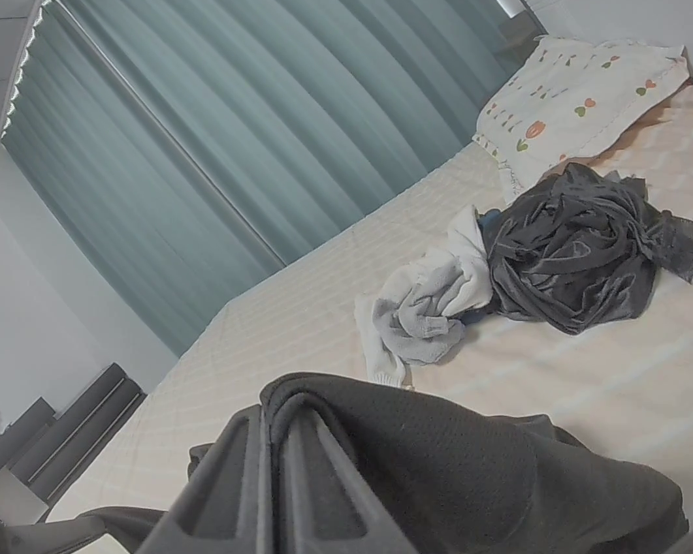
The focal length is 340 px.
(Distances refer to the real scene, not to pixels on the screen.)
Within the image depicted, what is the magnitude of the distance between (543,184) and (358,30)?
1.29 metres

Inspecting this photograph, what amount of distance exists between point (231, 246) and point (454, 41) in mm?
1689

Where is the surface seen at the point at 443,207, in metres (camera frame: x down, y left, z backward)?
(-0.186, -0.273, -0.933)

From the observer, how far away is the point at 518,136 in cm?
69.7

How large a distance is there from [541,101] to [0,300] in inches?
141.29

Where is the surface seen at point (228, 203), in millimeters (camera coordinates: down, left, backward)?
(-433, 698, -1899)

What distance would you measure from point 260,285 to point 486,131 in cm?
126.6

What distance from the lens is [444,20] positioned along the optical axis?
1.24m

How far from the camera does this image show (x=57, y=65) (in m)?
1.51

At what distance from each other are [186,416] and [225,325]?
2.087 ft

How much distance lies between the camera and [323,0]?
123.7 cm

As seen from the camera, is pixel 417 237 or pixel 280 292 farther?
pixel 280 292

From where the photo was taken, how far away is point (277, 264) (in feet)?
6.78

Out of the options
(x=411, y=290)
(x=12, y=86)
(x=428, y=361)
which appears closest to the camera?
(x=428, y=361)

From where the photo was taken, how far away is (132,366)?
8.158 ft

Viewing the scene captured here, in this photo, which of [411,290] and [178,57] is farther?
[178,57]

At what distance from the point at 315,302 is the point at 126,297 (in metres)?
2.43

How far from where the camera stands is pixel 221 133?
1662 millimetres

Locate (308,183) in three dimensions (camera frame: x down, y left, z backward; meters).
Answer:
(-0.495, 0.192, -1.754)

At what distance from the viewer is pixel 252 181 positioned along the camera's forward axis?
5.897ft

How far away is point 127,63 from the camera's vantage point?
147.9 centimetres

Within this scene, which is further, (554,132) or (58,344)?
(58,344)

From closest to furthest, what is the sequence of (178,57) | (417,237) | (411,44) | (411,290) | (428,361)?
1. (428,361)
2. (411,290)
3. (417,237)
4. (411,44)
5. (178,57)
